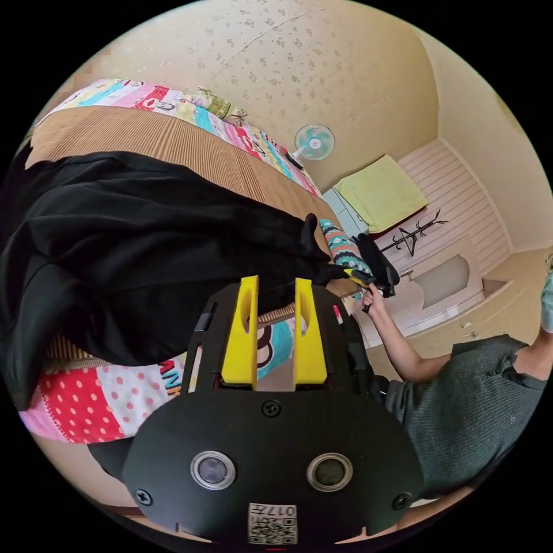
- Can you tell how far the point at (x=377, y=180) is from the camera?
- The depth is 1.72 meters.
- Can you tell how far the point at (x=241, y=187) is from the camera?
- The depth is 0.47 meters.
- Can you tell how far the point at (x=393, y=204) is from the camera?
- The depth is 1.65 meters.
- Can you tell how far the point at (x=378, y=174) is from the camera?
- The depth is 1.70 meters.
